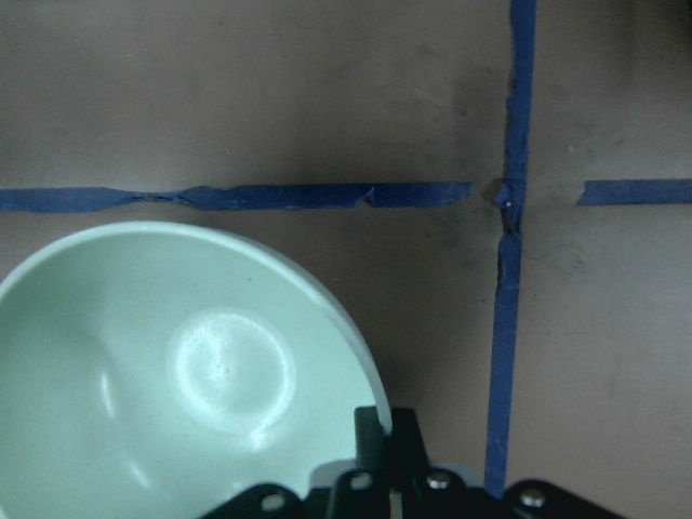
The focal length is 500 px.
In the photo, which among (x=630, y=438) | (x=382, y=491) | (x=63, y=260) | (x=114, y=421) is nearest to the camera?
(x=382, y=491)

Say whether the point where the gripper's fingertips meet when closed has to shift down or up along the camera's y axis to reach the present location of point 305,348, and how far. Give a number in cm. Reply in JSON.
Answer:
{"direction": "up", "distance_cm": 2.5}

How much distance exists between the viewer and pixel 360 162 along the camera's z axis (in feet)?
0.653

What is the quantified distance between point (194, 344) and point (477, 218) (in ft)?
0.408

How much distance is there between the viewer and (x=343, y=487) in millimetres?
111

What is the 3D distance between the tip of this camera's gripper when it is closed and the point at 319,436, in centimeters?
3.8

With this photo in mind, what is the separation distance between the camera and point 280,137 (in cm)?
19.7

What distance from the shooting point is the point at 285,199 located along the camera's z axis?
202 millimetres

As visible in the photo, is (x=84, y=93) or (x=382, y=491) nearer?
(x=382, y=491)

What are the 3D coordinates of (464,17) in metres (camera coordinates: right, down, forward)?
(0.042, -0.090, 0.188)

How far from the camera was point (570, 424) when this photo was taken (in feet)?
0.737

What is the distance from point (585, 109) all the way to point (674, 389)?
131 millimetres

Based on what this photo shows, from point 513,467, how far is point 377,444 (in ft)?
0.415

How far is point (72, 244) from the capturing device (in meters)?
0.145

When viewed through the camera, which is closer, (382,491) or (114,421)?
(382,491)

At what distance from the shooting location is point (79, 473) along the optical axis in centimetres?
17.9

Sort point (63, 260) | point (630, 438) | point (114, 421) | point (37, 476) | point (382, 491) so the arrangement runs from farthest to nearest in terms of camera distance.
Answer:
point (630, 438) > point (114, 421) > point (37, 476) > point (63, 260) > point (382, 491)

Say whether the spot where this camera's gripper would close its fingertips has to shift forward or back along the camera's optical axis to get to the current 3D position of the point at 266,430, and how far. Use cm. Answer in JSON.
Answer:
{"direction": "forward", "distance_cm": 4.1}

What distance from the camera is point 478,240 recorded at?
20.6cm

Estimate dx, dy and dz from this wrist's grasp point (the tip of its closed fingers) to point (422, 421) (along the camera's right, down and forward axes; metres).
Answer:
(0.020, 0.014, 0.064)

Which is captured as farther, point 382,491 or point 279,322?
point 279,322

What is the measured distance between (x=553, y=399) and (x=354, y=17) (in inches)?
7.10

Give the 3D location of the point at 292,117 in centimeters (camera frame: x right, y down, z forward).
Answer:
(-2.3, -5.4, 19.5)

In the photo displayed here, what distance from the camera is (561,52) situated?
191mm

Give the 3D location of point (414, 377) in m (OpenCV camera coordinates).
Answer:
(0.027, 0.053, 0.219)

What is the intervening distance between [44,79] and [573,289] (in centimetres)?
22.8

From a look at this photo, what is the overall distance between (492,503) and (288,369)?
0.338ft
